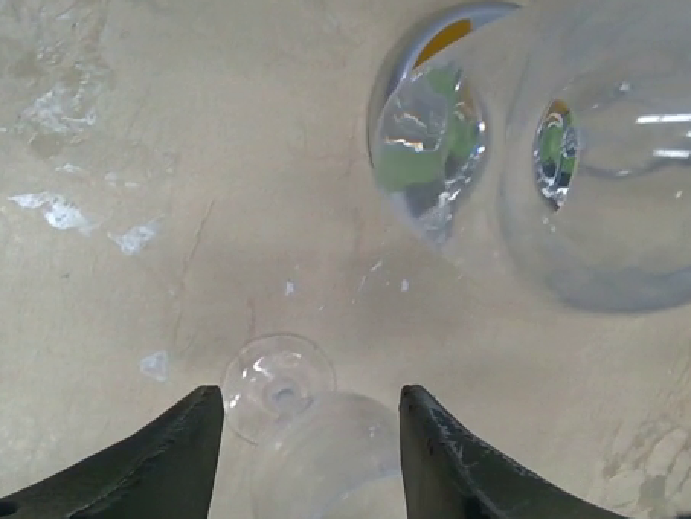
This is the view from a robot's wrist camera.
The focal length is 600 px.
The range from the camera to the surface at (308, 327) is 347 millimetres.
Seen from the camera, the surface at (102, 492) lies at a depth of 79 millimetres.
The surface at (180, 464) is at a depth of 103 millimetres.
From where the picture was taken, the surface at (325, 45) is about 338 millimetres away.
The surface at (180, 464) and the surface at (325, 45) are 282 millimetres apart.
